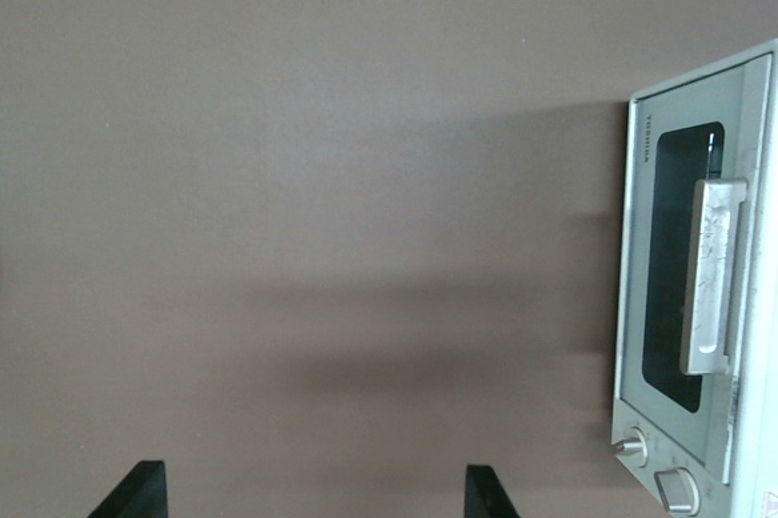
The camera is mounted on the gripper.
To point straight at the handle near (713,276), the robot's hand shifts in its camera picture up.
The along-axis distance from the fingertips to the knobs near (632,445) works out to 31.0cm.
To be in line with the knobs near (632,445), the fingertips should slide 26.5cm to the right.
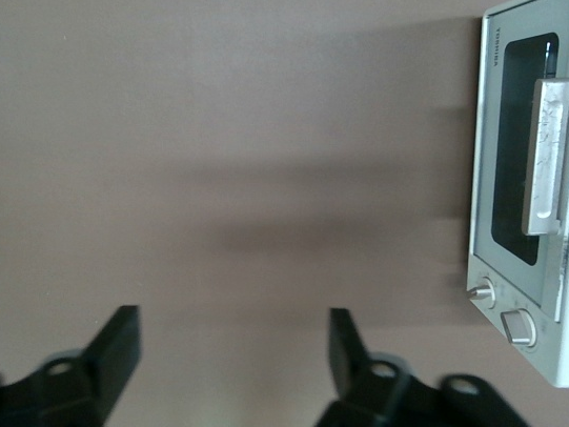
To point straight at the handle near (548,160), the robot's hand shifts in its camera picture up.
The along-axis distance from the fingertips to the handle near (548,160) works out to 19.2cm.
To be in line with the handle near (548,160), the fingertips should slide 24.6cm to the right.
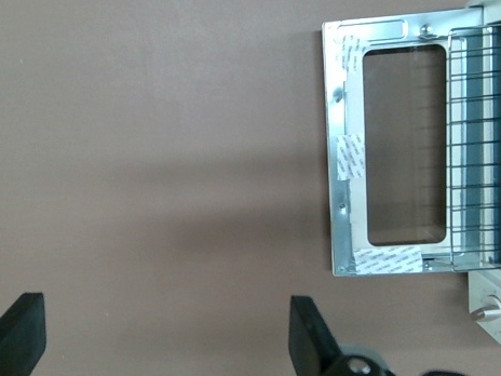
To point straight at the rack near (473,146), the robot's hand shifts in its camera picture up.
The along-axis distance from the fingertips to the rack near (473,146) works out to 30.7cm.
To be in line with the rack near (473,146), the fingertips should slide 30.8cm to the right.
